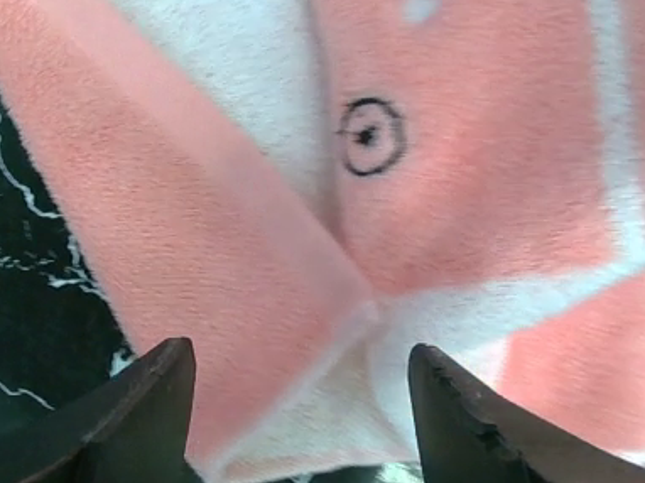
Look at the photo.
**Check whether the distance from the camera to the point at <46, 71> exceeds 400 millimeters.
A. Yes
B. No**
B. No

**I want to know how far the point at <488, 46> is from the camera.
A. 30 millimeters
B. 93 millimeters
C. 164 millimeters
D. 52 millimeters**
C. 164 millimeters

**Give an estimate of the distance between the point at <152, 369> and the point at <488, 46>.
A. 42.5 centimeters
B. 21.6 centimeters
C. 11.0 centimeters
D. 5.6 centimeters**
C. 11.0 centimeters

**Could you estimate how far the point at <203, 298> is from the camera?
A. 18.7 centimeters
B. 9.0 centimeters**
A. 18.7 centimeters

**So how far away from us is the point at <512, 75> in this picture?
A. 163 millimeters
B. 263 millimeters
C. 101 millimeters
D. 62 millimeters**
A. 163 millimeters

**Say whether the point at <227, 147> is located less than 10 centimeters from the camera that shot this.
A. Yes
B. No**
B. No

